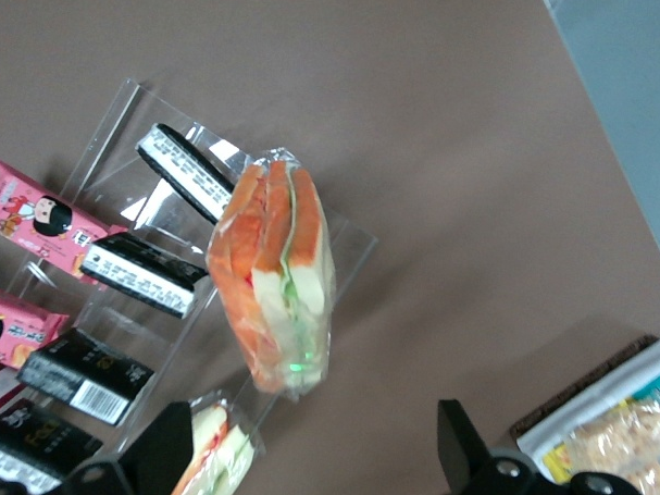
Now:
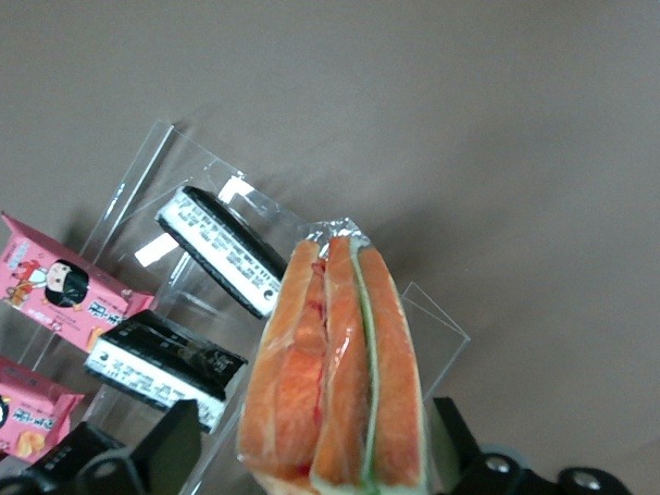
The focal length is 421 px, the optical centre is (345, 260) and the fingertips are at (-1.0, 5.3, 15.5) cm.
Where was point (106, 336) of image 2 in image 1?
[97, 243]
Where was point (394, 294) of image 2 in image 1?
[313, 190]
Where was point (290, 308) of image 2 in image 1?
[241, 200]
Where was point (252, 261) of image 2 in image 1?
[213, 182]
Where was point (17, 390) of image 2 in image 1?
[10, 309]
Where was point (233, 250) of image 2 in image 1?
[197, 173]
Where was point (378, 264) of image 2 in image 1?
[305, 177]
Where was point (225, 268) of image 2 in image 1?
[191, 187]
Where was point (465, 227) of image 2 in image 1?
[390, 173]
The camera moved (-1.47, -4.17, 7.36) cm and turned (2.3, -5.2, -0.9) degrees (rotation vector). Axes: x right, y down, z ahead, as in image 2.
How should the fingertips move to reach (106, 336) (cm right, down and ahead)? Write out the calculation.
In image 1: (97, 243)
Lens distortion: small
With the camera's turn undone = (97, 243) rotated by (-2.3, 5.2, 0.9) degrees = (146, 257)
Shift in y = 257 - 336 = -79 px
Pixels from centre = 257 - 260 = -3 px
Depth = (focal length × move down - pixels from centre × move ahead) / shift = (421 × (-4.17) - (-3) × 7.36) / (-79) = (-1755.57 - (-22.08)) / (-79) = -1733.49 / (-79) = 21.9 cm
Right of the camera = (x - centre x) × depth / focal length = (106 - 345) × 21.9 / 421 = -12.4 cm
Down from the camera = (y - centre y) × depth / focal length = (336 - 260) × 21.9 / 421 = 4.0 cm
From the fingertips = (right, down, depth) - fingertips = (-12.4, 4.0, 21.9) - (-1.0, 5.3, 15.5) = (-11.4, -1.3, 6.4) cm
Between the fingers? no
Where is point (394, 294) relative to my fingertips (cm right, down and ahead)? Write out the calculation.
In image 1: (313, 190)
Lens distortion: small
With the camera's turn undone = (313, 190) rotated by (-2.3, 5.2, 0.9) degrees = (352, 207)
Shift in y = 207 - 294 = -87 px
Pixels from centre = 207 - 260 = -53 px
Depth = (focal length × move down - pixels from centre × move ahead) / shift = (421 × (-4.17) - (-53) × 7.36) / (-87) = (-1755.57 - (-390.08)) / (-87) = -1365.49 / (-87) = 15.7 cm
Right of the camera = (x - centre x) × depth / focal length = (394 - 345) × 15.7 / 421 = 1.8 cm
Down from the camera = (y - centre y) × depth / focal length = (294 - 260) × 15.7 / 421 = 1.3 cm
From the fingertips = (right, down, depth) - fingertips = (1.8, 1.3, 15.7) - (-1.0, 5.3, 15.5) = (2.8, -4.0, 0.2) cm
Between the fingers? no
